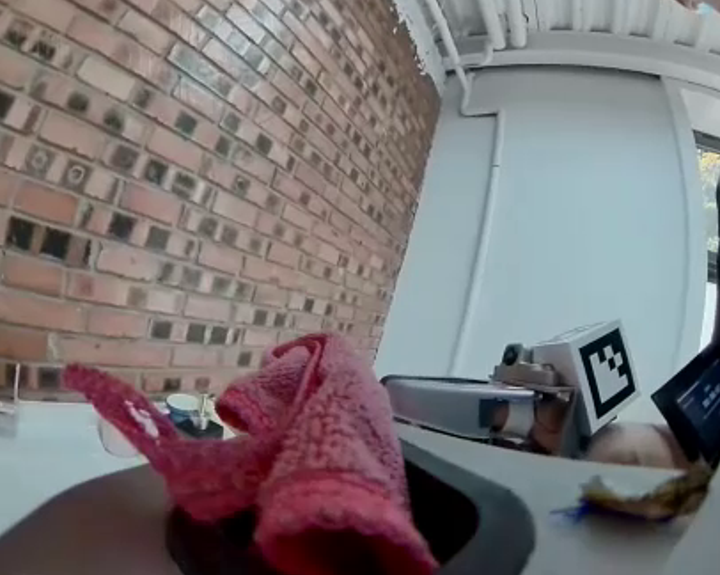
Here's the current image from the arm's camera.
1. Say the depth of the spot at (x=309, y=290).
Approximately 88.1 cm.
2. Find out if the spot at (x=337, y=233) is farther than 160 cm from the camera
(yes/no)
No.
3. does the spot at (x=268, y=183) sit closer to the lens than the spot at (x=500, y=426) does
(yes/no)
No.
